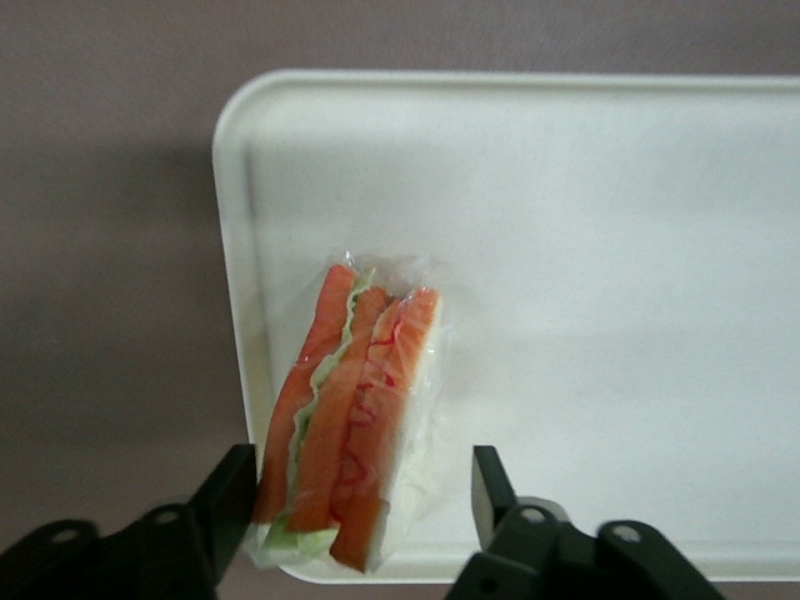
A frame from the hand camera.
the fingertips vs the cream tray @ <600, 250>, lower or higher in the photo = lower
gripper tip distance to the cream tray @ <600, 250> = 13.9 centimeters
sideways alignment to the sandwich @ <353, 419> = left: 0.5 centimeters
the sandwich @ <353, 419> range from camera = 16.4 centimeters
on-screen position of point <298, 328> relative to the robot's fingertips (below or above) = above
